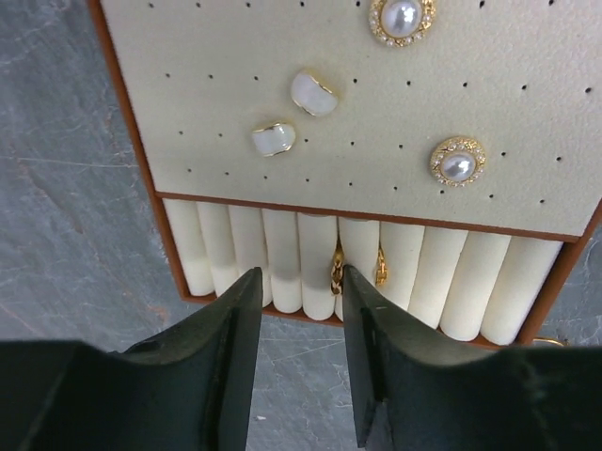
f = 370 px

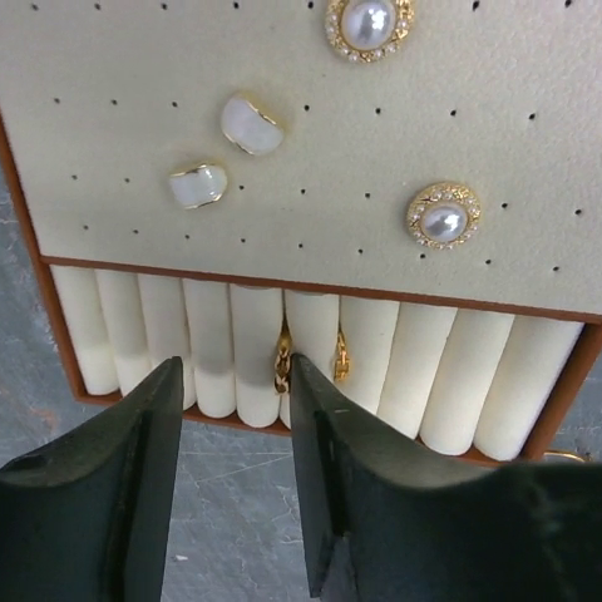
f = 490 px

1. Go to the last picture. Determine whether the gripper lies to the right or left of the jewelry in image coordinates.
left
